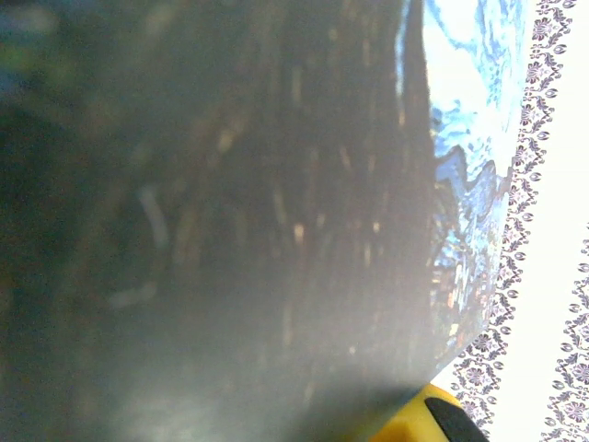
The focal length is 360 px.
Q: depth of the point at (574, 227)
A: 50.5 cm
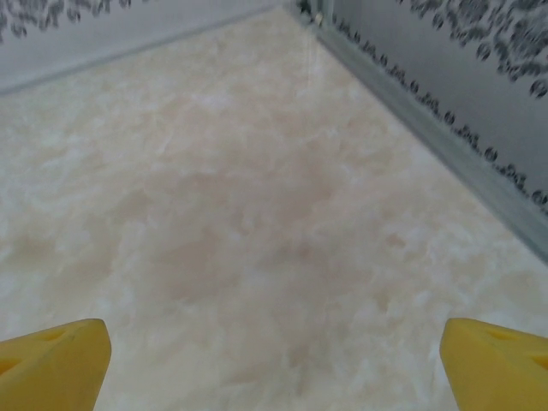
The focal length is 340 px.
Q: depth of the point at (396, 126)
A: 31.5 cm
